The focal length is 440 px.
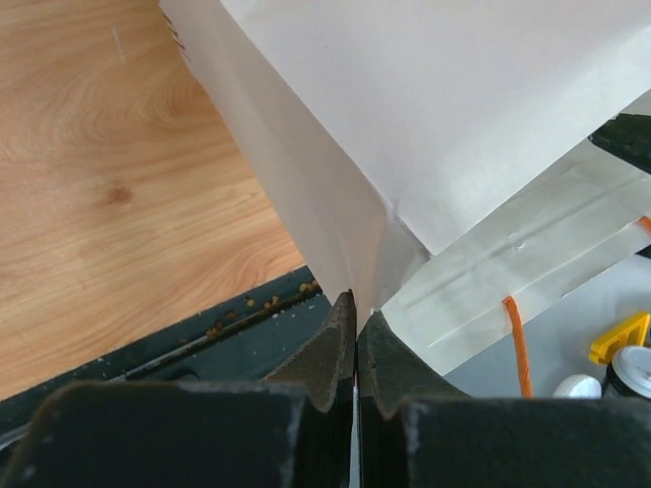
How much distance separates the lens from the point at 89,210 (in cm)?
33.6

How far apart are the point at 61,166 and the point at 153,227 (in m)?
0.073

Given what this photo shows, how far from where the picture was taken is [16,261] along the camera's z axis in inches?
12.84

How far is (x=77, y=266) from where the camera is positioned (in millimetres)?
342

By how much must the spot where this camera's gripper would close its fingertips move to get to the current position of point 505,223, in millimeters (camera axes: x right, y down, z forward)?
(68, -28, 38)

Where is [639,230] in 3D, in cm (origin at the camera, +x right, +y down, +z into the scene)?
(13.5, -0.6, 17.7)

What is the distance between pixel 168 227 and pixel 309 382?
1.022ft

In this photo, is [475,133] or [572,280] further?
[572,280]

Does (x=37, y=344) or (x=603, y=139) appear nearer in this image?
(x=603, y=139)

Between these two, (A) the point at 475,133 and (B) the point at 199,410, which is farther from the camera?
(A) the point at 475,133

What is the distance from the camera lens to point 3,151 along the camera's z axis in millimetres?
306

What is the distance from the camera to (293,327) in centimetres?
43.2

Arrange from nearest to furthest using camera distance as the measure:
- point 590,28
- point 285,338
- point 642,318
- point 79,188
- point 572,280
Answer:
point 590,28, point 572,280, point 79,188, point 285,338, point 642,318

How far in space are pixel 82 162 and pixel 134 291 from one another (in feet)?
0.346

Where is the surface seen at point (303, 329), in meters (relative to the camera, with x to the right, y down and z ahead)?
(-0.021, 0.085, 0.437)

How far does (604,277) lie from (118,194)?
25.58 inches

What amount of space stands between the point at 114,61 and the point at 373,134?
298mm

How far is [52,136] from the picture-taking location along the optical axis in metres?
0.314

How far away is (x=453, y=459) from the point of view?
0.030 meters

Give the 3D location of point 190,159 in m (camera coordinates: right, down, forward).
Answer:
(-0.104, -0.066, 0.354)

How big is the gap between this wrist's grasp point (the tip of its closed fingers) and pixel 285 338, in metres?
0.296

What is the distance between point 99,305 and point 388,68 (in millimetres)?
340

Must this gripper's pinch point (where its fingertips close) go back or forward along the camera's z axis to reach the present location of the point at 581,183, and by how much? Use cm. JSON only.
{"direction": "forward", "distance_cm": 4.1}

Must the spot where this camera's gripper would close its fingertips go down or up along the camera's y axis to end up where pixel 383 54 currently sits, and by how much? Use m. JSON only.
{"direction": "up", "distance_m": 0.056}

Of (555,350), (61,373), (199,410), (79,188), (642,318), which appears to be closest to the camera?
(199,410)

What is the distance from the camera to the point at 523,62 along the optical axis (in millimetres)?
79

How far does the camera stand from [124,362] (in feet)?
1.275
